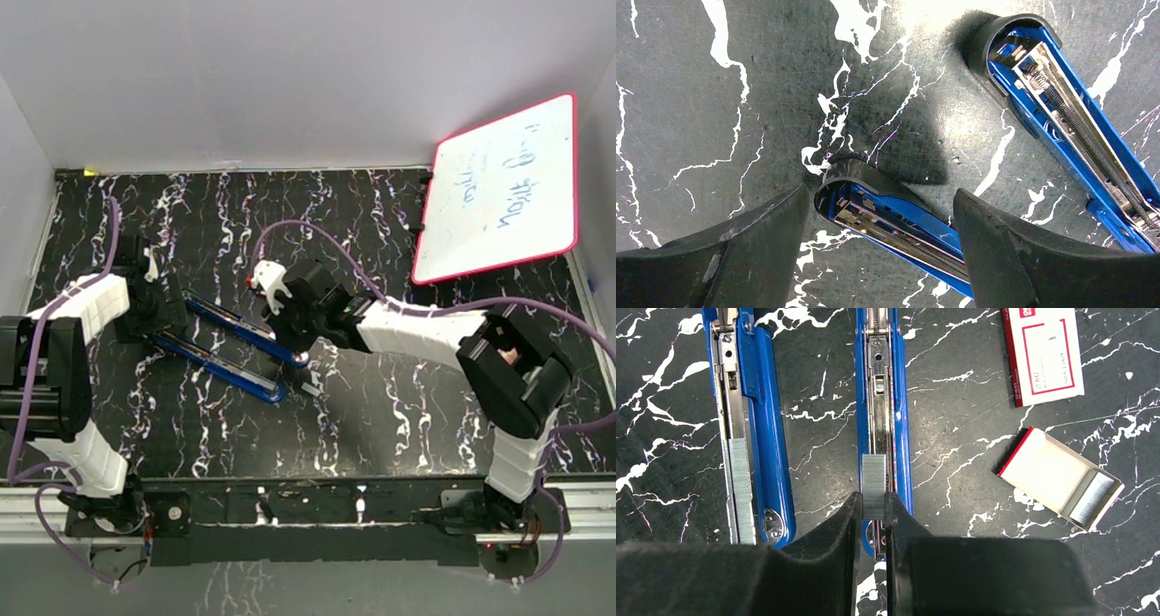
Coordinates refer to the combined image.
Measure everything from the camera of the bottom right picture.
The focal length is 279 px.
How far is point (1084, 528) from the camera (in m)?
0.183
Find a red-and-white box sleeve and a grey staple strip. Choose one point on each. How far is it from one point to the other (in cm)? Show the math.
Red-and-white box sleeve: at (1043, 353), depth ≈ 17.1 cm
Grey staple strip: at (741, 491), depth ≈ 16.8 cm
Gap across the image ≈ 20.4 cm
Depth gap = 17.1 - 16.8 = 0.3 cm
Straight-line distance = sqrt(gap across the image^2 + depth gap^2) = sqrt(20.4^2 + 0.3^2) = 20.4 cm
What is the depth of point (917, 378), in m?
0.186
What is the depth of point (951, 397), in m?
0.187
